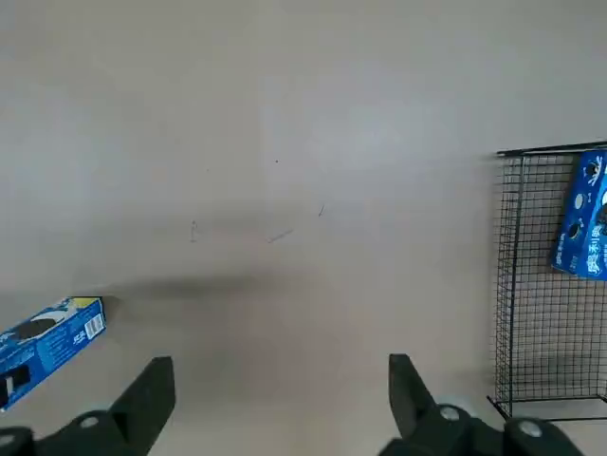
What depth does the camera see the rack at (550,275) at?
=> 562 mm
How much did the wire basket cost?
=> I can't tell its price from the photo.
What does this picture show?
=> A pale, smooth surface with a blue printed box at the left, a black wire basket with another blue box at the right, and dark gripper parts along the bottom edge.
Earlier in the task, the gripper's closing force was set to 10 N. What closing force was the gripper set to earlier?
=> The gripper's closing force was set to 10 N.
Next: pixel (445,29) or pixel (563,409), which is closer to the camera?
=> pixel (445,29)
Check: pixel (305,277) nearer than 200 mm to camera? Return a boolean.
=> false
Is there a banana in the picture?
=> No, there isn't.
